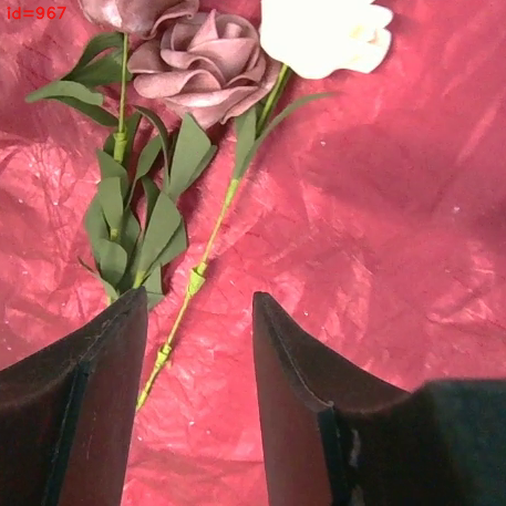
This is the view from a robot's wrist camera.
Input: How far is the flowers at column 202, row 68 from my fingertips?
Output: 80 mm, roughly.
